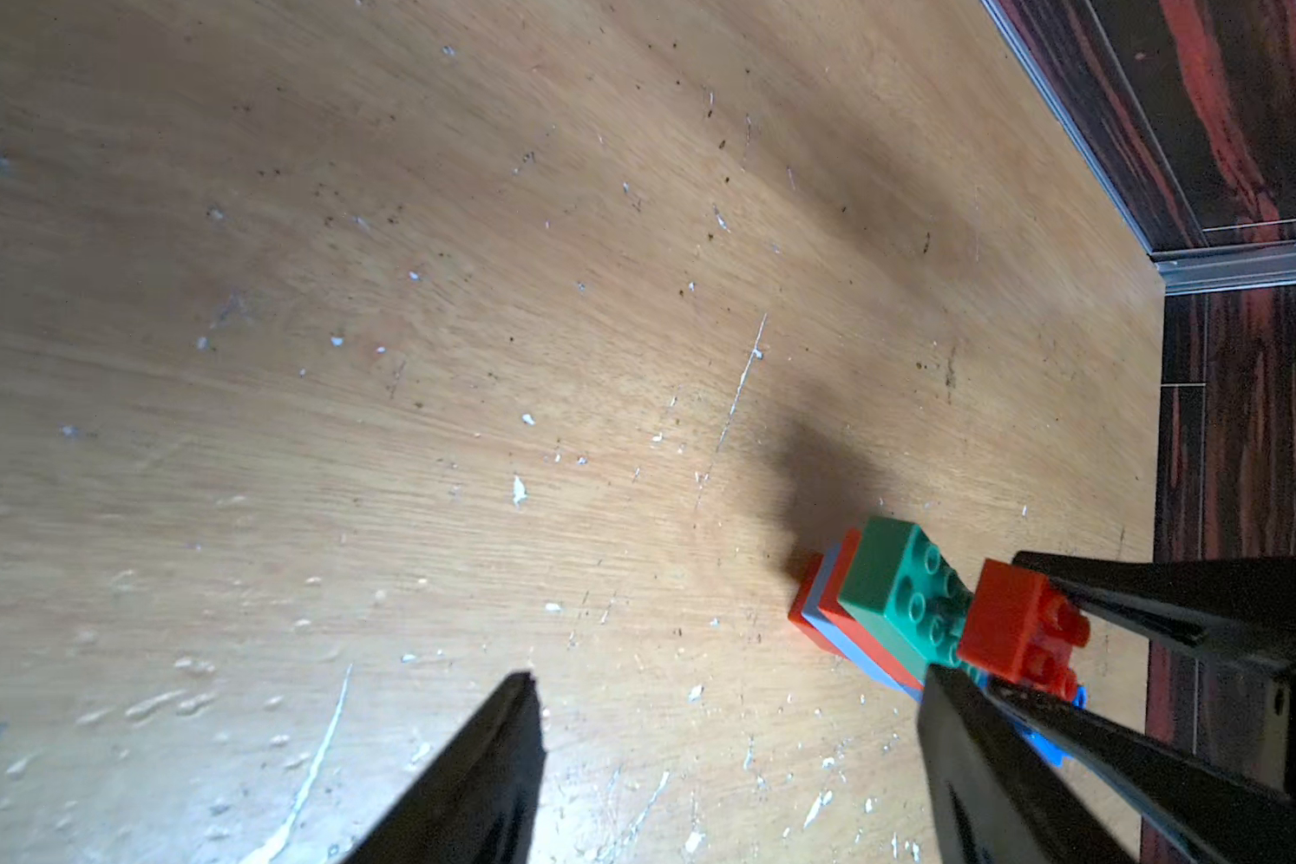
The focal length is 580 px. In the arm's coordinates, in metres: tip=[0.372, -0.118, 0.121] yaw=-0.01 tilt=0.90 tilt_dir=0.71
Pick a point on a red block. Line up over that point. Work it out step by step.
Red block: pixel (1024, 630)
Where the gripper would land: (466, 567)
Offset right in the image ≈ 0.125 m
Offset up in the image ≈ -0.019 m
Image right, in the arm's axes = (cos(yaw), sin(yaw)) = (cos(-0.01), sin(-0.01)) = (1.000, -0.010)
Image up, in the arm's axes = (-sin(yaw), cos(yaw)) = (0.010, 1.000)
Move = offset right * image right + offset up * image up = 0.125 * (1.000, -0.010) + (-0.019) * (0.010, 1.000) = (0.125, -0.020) m
New position = tip + move = (0.372, -0.118) + (0.125, -0.020) = (0.497, -0.138) m
Length of the move = sqrt(0.125^2 + (-0.020)^2) = 0.127 m
Lined up before moving (within 0.02 m)? 0.127 >= 0.02, so no
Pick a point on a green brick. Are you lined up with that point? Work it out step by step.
Green brick: pixel (907, 597)
Where the gripper would land: (466, 567)
Offset right in the image ≈ 0.113 m
Offset up in the image ≈ -0.014 m
Image right, in the arm's axes = (cos(yaw), sin(yaw)) = (cos(-0.01), sin(-0.01)) = (1.000, -0.010)
Image up, in the arm's axes = (-sin(yaw), cos(yaw)) = (0.010, 1.000)
Move = offset right * image right + offset up * image up = 0.113 * (1.000, -0.010) + (-0.014) * (0.010, 1.000) = (0.113, -0.015) m
New position = tip + move = (0.372, -0.118) + (0.113, -0.015) = (0.485, -0.133) m
Length of the move = sqrt(0.113^2 + (-0.015)^2) = 0.114 m
Lined up (within 0.02 m)? 0.114 >= 0.02, so no
